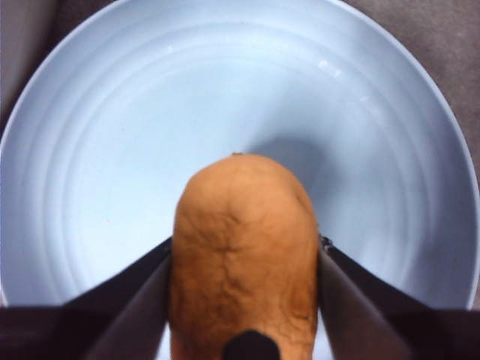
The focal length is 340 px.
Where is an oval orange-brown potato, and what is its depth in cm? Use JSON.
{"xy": [245, 243], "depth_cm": 9.3}
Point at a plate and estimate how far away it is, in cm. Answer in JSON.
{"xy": [159, 88], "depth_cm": 15.5}
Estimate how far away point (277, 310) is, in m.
0.091
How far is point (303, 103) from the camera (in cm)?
14.7
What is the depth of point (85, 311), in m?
0.067
